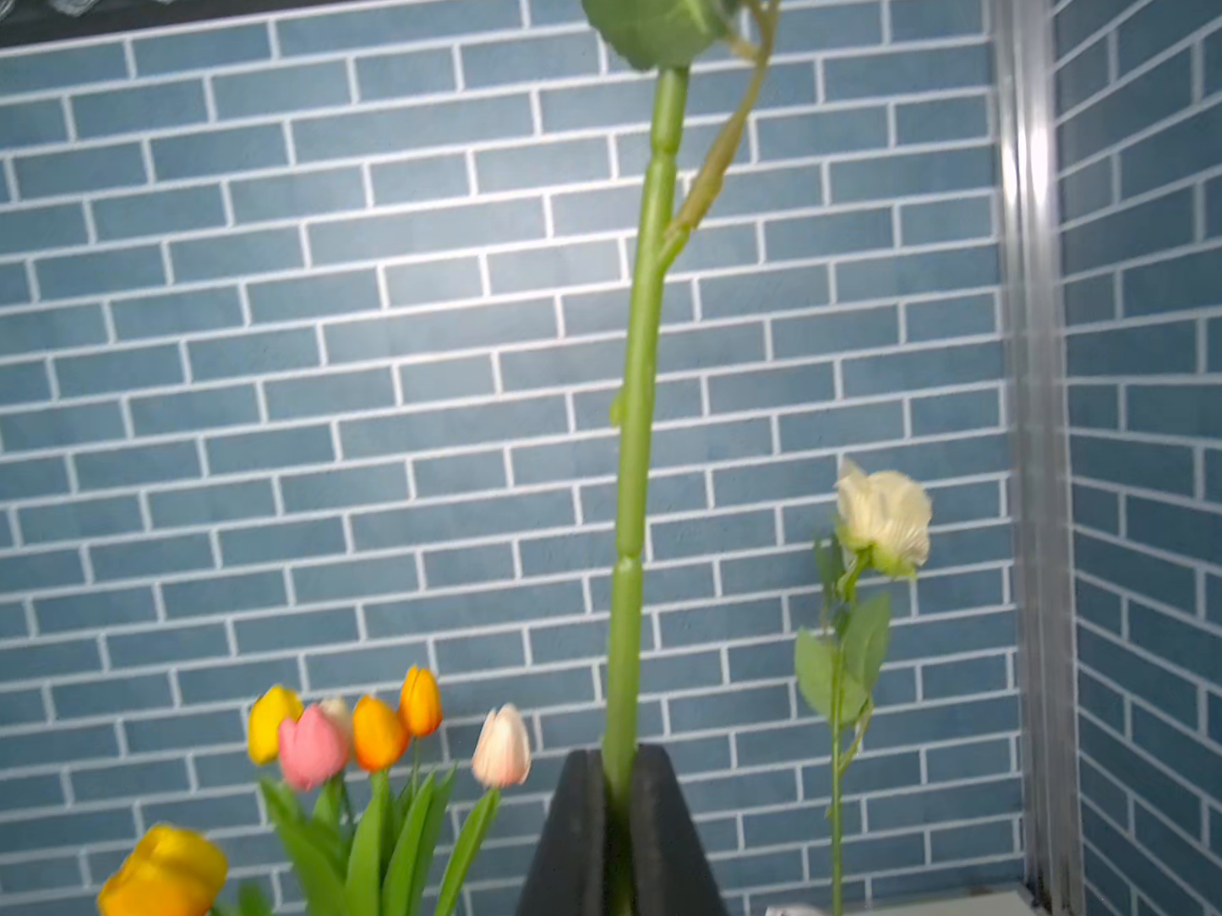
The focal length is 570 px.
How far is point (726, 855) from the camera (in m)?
0.57
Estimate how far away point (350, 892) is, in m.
0.35
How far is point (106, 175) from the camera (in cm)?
50.4
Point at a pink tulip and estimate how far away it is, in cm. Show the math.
Pixel: (310, 738)
Endpoints: (295, 720), (327, 779)
Apparent size = sqrt((327 - 295)^2 + (779 - 720)^2) = 67 px
Real size ≈ 3.9 cm
Depth = focal length * real size / apparent size = 570 * 3.9 / 67 = 33.2 cm
